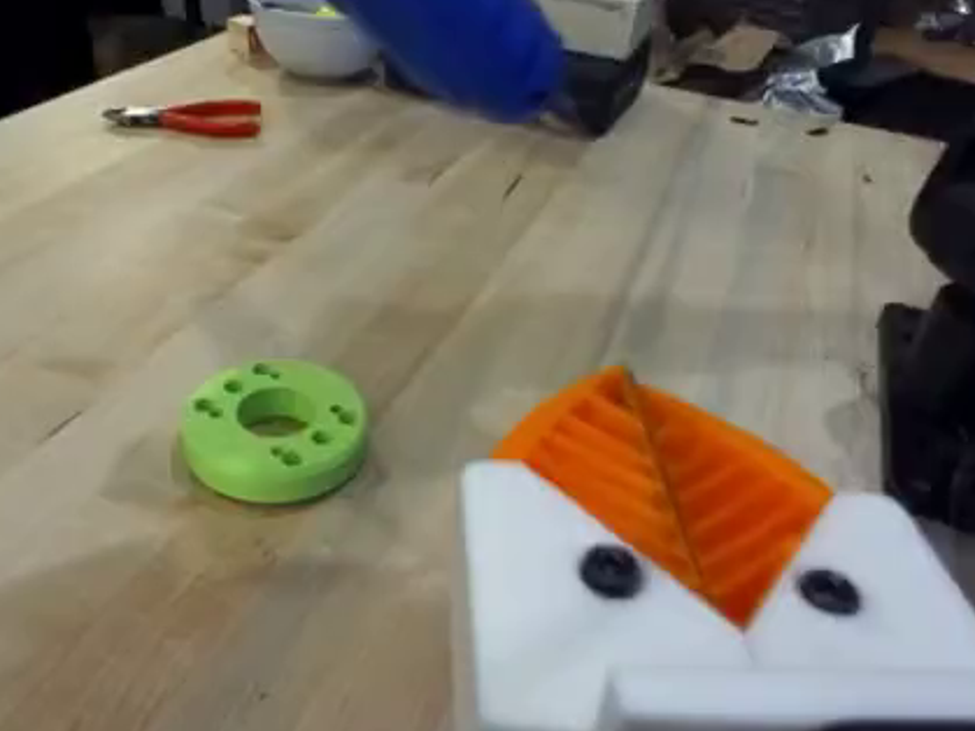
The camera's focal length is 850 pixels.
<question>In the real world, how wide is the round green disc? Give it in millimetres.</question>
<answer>84 millimetres</answer>
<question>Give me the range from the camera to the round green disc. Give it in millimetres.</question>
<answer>419 millimetres</answer>
